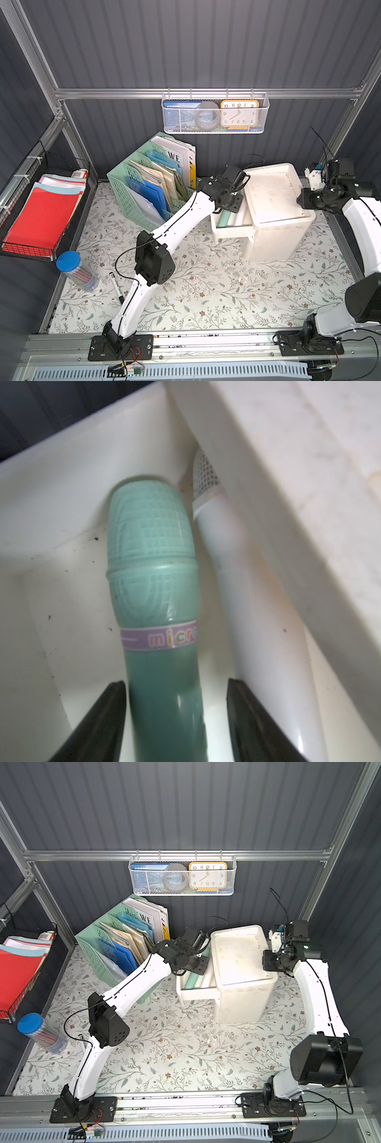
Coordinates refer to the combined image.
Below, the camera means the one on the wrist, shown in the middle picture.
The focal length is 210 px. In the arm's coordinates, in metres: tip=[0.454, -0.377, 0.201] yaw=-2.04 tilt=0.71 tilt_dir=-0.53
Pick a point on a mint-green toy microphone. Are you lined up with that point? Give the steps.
Mint-green toy microphone: pixel (153, 565)
Spot straight below the gripper: (173, 691)
Gap right in the image ≈ -0.009 m
Gap up in the image ≈ 0.049 m
Image right, in the arm's axes = (cos(yaw), sin(yaw)) = (cos(-2.04), sin(-2.04)) = (-0.452, -0.892)
Image up, in the arm's axes = (-sin(yaw), cos(yaw)) = (0.892, -0.452)
Move = gap right × image right + gap up × image up = -0.009 × (-0.452, -0.892) + 0.049 × (0.892, -0.452) = (0.048, -0.014) m
New position = tip + move = (0.454, -0.377) + (0.048, -0.014) = (0.502, -0.391) m
Length of the move = √(0.048² + (-0.014)²) = 0.050 m
Lined up (within 0.02 m)? 0.050 ≥ 0.02, so no
